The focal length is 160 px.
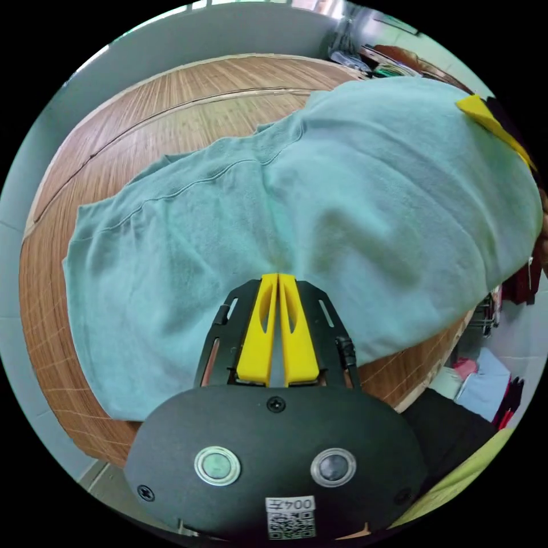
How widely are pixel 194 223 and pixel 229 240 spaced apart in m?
0.047

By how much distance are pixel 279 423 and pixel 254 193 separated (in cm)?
19.2

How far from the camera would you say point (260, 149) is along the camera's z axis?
0.185m

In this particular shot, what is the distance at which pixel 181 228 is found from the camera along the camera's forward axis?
0.521 feet

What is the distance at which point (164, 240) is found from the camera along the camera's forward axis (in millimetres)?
152

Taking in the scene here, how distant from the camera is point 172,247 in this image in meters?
0.150

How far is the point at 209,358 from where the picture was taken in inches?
2.65

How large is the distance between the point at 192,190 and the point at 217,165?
0.159 feet

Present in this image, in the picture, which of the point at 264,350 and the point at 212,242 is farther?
the point at 212,242

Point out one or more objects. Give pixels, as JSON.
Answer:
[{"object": "woven bamboo mat", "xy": [142, 114]}, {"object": "light blue sweatshirt", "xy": [297, 217]}]

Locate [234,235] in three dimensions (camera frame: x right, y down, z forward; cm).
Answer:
(-4.2, -4.5, 16.0)

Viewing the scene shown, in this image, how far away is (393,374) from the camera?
0.650 feet

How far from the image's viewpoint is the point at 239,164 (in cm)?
17.3

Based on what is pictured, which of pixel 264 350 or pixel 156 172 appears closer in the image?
pixel 264 350

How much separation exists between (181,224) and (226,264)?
0.245ft

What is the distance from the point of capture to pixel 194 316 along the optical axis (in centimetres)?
14.7

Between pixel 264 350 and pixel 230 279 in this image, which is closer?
pixel 264 350

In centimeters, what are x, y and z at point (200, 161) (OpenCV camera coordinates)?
(-10.2, -16.0, 17.1)
